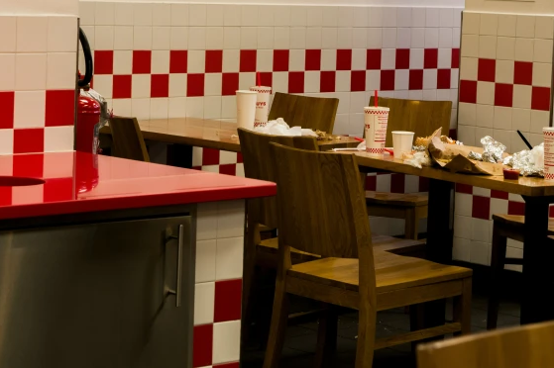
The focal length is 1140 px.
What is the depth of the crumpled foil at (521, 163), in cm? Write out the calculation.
Edge pixels: (503, 161), (543, 161)
True size ~ 14.7 cm
Apparent size = 543 - 503 = 40 px
Distance from the camera = focal length * true size / apparent size = 1140 * 14.7 / 40 = 418.9 cm
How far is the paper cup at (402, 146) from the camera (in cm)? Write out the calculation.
Edge pixels: (401, 131), (401, 159)
True size ~ 11.1 cm
Apparent size = 159 - 131 = 28 px
Distance from the camera = focal length * true size / apparent size = 1140 * 11.1 / 28 = 451.9 cm
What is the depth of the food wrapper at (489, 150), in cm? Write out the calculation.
Edge pixels: (468, 154), (505, 154)
True size ~ 14.0 cm
Apparent size = 505 - 468 = 37 px
Distance from the camera = focal length * true size / apparent size = 1140 * 14.0 / 37 = 431.4 cm
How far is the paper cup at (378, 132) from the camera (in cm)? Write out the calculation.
Edge pixels: (376, 106), (376, 153)
True size ~ 19.3 cm
Apparent size = 153 - 106 = 47 px
Distance from the camera = focal length * true size / apparent size = 1140 * 19.3 / 47 = 468.1 cm
